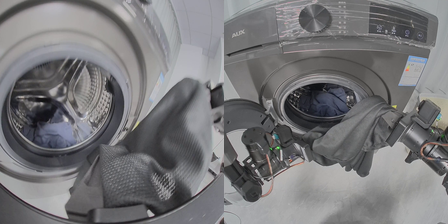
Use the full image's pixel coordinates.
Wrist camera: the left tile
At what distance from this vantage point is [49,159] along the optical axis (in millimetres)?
202

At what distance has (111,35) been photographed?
112 millimetres

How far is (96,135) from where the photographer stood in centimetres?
32.5

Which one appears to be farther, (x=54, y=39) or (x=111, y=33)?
(x=111, y=33)

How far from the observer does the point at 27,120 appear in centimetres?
31.8

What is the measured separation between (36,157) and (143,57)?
39.2 centimetres

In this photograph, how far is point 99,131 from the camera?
32.5 centimetres

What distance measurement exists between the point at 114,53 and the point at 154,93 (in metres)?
0.246

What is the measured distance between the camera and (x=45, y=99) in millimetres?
324

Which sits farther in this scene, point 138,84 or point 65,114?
point 65,114

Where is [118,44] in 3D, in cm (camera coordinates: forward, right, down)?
(12.9, 1.5, -12.5)

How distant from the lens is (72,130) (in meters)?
0.437

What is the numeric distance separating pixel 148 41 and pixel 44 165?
16.56 inches

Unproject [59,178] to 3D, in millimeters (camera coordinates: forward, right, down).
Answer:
(214, -181, 241)

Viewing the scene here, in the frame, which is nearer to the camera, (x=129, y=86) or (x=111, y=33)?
(x=111, y=33)

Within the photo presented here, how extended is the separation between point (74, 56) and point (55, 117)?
1.523ft

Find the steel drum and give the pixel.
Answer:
(85,82)

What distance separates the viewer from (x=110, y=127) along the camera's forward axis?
0.294 m
